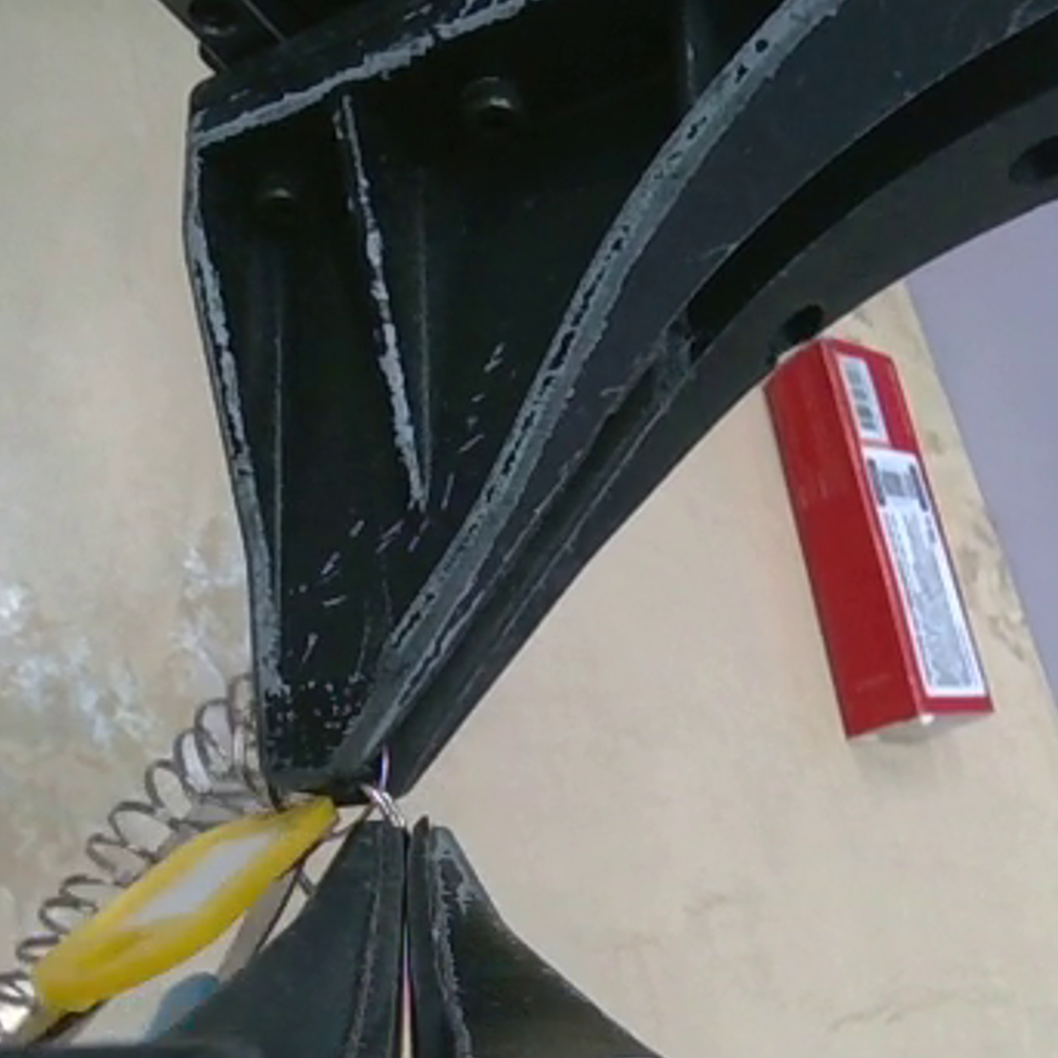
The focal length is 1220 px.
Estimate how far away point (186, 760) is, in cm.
40.5
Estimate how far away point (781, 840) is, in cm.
51.3
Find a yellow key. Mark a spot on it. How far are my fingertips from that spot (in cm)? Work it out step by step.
Where the fingertips would meet: pixel (404, 849), depth ≈ 14.9 cm
Yellow key: pixel (211, 883), depth ≈ 13.0 cm
Ahead = object depth - fingertip depth = 13.0 - 14.9 = -1.9 cm
Right of the fingertips ≈ -2.1 cm
Down from the fingertips ≈ 0.1 cm
Straight-line distance = √(ahead² + right² + down²) = √((-1.9)² + (-2.1)² + 0.1²) = 2.8 cm
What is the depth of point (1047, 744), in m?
0.612
